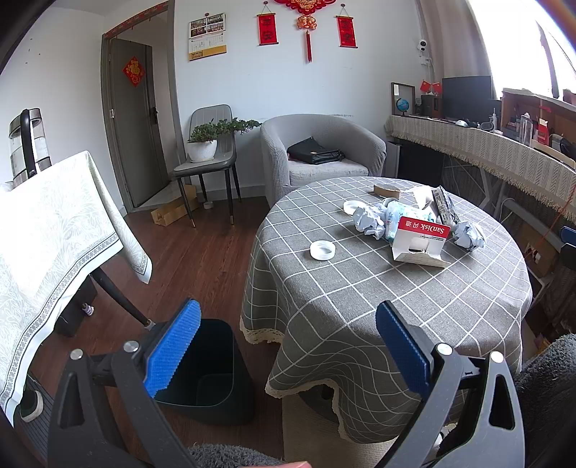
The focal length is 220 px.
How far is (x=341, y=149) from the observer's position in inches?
55.21

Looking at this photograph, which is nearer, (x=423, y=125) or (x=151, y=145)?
(x=423, y=125)

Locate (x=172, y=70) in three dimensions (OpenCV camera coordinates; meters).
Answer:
(-0.933, -1.382, 1.247)

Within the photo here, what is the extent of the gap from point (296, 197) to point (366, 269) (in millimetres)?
237

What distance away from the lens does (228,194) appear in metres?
1.398

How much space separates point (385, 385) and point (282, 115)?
174.5cm

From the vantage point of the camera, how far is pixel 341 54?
49.12 inches

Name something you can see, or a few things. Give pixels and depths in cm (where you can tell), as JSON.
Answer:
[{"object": "pale cloth", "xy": [47, 234]}, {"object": "dark bin", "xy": [212, 374], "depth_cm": 59.4}, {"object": "long desk", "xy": [485, 143]}, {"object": "grey checked cloth", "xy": [359, 288], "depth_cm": 21.8}, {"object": "white lid", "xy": [323, 249], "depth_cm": 28.1}, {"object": "kettle", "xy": [27, 141]}]

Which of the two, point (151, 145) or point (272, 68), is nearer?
point (272, 68)

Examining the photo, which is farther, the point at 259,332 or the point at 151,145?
the point at 151,145

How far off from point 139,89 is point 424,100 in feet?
9.668

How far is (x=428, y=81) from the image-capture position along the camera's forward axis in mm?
1272

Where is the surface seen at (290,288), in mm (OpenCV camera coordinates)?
(5, 53, 232)

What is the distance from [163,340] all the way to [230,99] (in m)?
1.811

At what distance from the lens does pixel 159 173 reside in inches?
94.90

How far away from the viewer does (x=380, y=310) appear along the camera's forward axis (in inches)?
4.00

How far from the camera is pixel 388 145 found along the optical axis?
153.8 cm

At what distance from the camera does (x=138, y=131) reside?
6.179 ft
